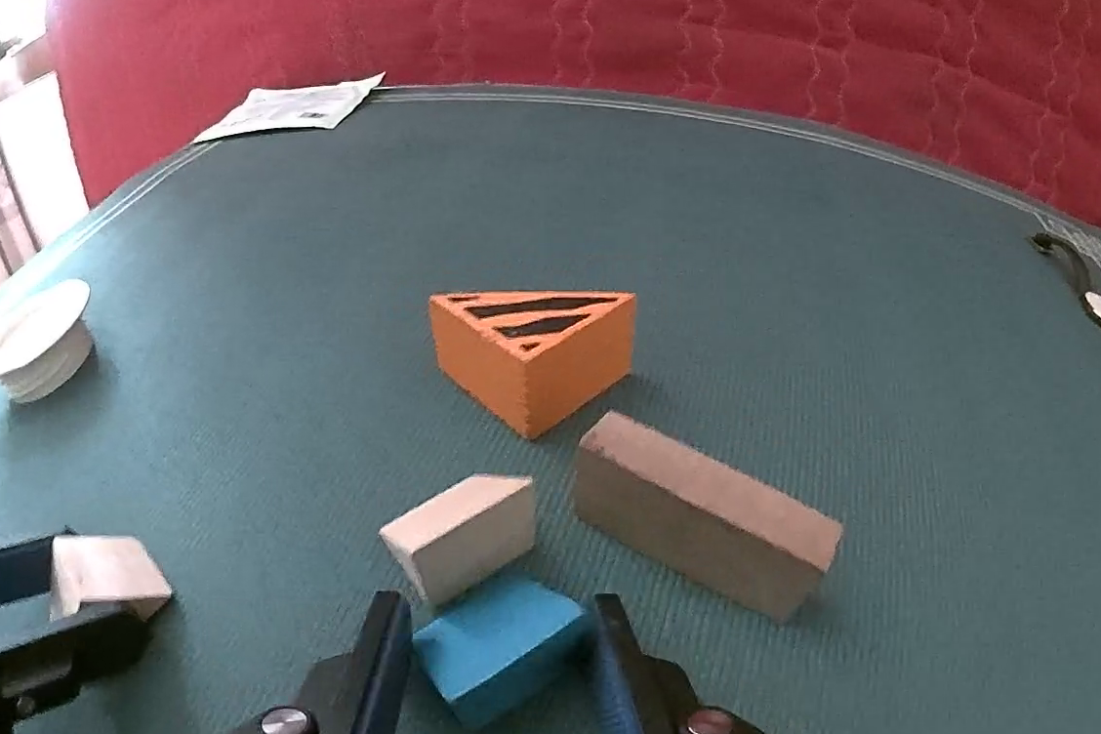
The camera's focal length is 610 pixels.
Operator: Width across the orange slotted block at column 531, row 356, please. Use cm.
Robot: 4.0 centimeters
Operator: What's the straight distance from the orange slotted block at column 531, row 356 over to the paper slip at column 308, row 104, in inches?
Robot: 15.6 inches
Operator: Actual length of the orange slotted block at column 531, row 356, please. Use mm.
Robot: 57 millimeters
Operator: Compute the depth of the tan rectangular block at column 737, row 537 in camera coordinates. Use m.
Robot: 0.115 meters
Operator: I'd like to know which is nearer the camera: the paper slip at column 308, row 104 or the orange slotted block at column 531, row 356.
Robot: the orange slotted block
